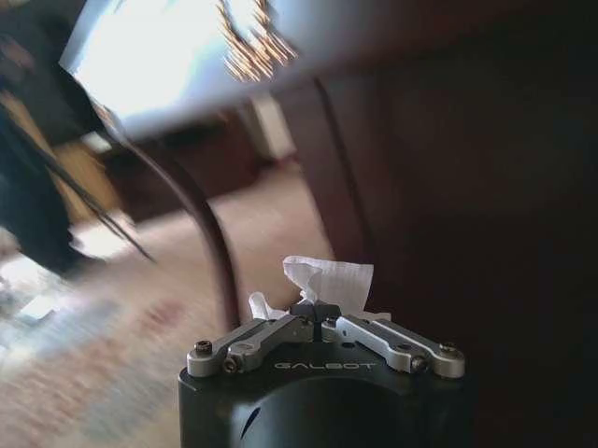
In this image, the depth of the spot at x=498, y=413 is roughly 0.635 metres.
